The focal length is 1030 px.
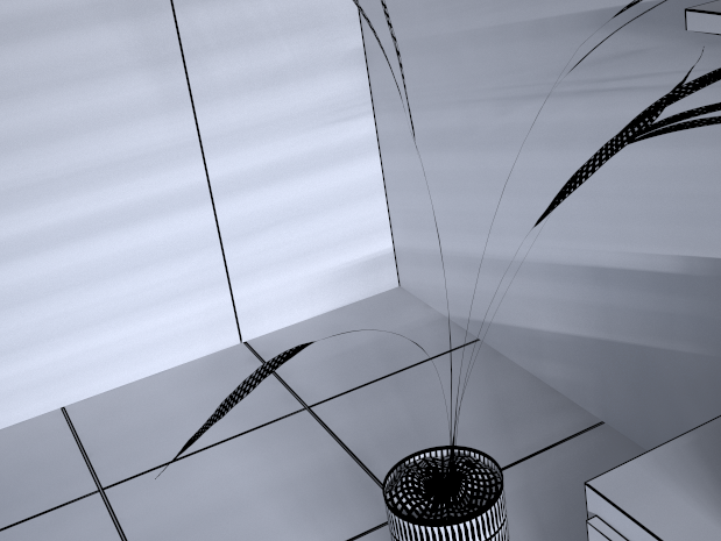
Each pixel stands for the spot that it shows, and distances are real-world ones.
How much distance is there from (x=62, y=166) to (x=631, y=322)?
168 centimetres

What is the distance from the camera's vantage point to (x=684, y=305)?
2.28 m

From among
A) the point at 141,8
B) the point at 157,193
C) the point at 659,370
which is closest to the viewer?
the point at 659,370

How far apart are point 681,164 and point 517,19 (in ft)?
2.02

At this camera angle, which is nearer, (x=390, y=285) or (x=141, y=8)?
(x=141, y=8)

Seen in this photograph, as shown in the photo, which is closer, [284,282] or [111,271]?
[111,271]

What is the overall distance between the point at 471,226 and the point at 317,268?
2.20 ft

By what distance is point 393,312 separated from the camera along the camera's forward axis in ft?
11.5

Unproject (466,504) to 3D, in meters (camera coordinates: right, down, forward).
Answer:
(0.19, 0.41, 1.85)

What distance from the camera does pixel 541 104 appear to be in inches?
99.3

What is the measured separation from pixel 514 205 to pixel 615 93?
608 millimetres

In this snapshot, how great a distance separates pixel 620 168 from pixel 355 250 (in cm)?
139

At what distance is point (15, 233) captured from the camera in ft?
9.94

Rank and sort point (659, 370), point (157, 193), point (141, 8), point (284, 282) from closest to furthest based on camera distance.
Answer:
point (659, 370) → point (141, 8) → point (157, 193) → point (284, 282)

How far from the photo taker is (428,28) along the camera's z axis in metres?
2.92

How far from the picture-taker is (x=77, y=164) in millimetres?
3044

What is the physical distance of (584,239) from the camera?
100 inches

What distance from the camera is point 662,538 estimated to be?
1642mm

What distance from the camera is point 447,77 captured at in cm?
290

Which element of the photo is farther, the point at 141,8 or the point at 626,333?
the point at 141,8

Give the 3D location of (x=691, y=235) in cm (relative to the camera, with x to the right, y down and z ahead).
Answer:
(71, -7, 218)

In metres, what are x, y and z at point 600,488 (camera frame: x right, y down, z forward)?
(0.41, 0.37, 1.78)

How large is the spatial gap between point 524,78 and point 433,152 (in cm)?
62
